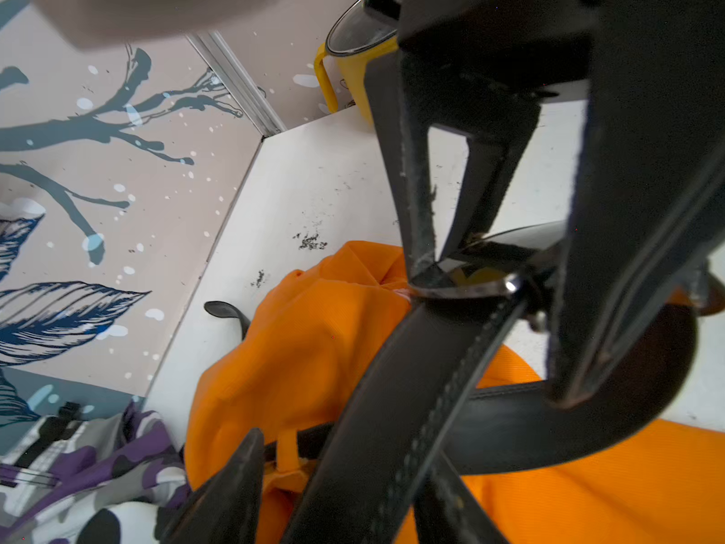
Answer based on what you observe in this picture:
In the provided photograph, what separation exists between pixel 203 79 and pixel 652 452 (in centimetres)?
75.2

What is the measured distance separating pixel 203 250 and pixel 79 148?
227 millimetres

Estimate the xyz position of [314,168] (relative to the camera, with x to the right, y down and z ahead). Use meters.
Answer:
(-0.084, -0.164, 0.511)

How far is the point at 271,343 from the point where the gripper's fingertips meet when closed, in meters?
0.123

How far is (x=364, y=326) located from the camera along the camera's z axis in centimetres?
20.4

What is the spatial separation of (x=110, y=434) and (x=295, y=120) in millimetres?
640

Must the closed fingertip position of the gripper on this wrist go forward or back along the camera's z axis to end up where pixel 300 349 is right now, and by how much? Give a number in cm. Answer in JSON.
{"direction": "forward", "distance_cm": 10.9}

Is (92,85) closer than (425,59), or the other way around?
(425,59)

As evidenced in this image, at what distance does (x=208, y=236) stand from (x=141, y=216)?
0.119 meters

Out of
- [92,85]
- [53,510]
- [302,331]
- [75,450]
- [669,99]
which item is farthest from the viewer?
[92,85]

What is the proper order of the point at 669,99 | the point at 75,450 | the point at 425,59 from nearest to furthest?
the point at 669,99 → the point at 425,59 → the point at 75,450

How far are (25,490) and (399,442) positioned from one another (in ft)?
1.514

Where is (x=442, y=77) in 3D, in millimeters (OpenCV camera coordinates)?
(23, -53, 91)

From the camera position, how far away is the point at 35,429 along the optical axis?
33.3cm

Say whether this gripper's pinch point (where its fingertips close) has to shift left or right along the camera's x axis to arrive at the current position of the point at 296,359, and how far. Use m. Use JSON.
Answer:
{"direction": "left", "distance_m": 0.038}

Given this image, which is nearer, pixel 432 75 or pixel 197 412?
pixel 432 75

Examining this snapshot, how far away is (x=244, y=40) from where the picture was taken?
1.809 ft

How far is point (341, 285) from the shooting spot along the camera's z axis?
0.208 m

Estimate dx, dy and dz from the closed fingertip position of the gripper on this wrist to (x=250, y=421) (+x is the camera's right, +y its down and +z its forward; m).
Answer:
(-0.075, 0.055, 0.127)

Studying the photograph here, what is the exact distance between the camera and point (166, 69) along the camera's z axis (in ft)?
1.651

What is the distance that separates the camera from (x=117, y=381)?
0.422 metres

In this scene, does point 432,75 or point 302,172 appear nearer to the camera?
point 432,75

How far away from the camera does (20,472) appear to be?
29.3 cm

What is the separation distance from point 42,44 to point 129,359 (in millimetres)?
419

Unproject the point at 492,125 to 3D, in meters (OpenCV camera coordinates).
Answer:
(0.043, -0.046, 0.106)

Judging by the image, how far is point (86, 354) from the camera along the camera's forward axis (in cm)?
39.3

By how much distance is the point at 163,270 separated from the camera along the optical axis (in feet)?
1.608
